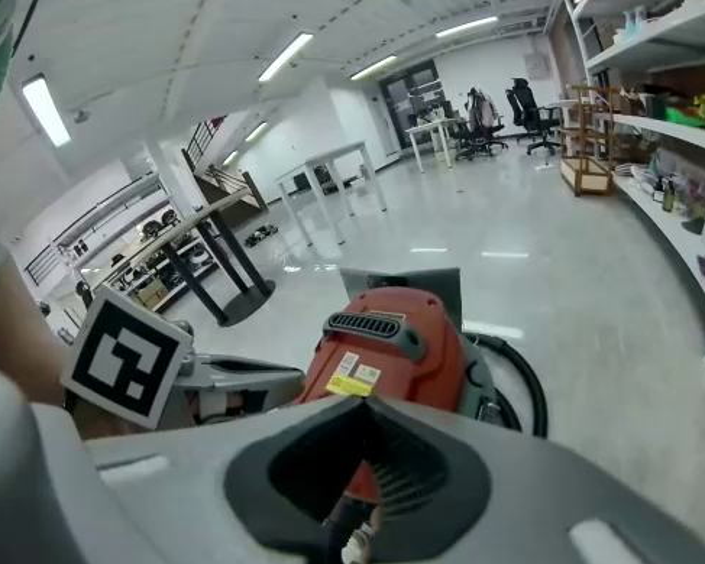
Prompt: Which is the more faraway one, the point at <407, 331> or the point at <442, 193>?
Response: The point at <442, 193>.

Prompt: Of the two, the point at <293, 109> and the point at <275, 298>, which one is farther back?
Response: The point at <293, 109>.

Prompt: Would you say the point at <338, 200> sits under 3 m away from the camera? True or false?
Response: False.

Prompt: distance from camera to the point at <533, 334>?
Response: 0.58 m.

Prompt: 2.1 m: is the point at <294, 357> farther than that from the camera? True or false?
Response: False.

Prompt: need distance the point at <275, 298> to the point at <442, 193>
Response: 1.94 m.

